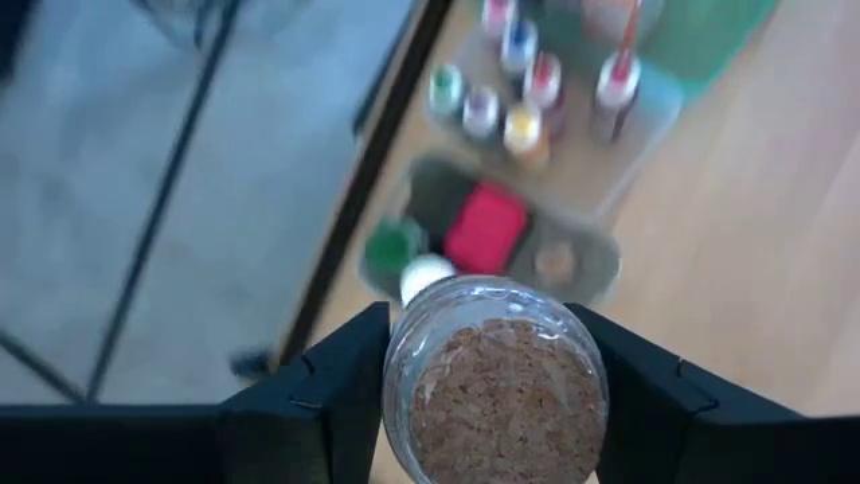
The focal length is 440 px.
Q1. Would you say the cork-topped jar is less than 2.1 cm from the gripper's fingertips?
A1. No

